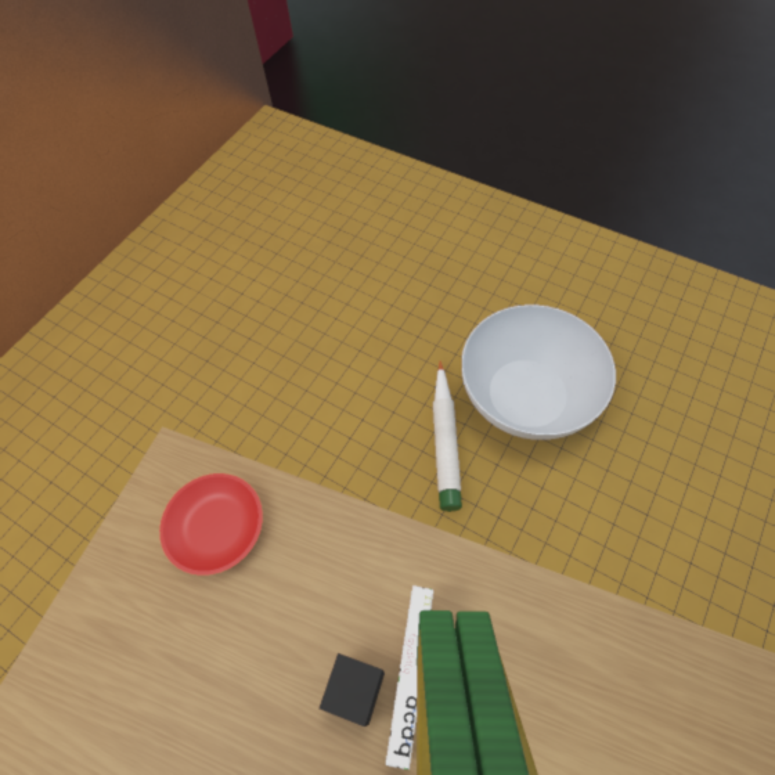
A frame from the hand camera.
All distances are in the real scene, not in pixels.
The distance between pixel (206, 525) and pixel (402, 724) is 0.21 meters.
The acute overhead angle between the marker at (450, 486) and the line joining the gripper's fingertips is 88 degrees.
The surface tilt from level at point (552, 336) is 56 degrees.
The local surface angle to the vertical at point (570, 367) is 44 degrees.
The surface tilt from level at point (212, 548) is 0 degrees.
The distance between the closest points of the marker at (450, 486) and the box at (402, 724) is 0.07 meters.
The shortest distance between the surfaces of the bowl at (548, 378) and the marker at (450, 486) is 0.02 meters.
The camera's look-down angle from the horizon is 61 degrees.
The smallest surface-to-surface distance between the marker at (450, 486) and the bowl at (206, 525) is 0.14 meters.
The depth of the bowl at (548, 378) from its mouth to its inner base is 0.05 meters.
